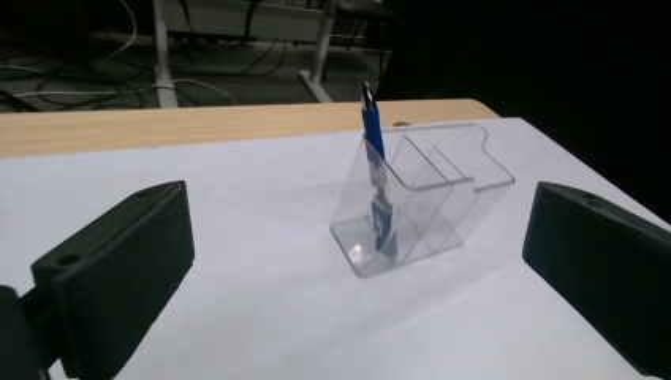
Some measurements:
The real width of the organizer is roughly 14.9cm.
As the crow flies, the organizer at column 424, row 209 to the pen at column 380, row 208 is 3.2cm.
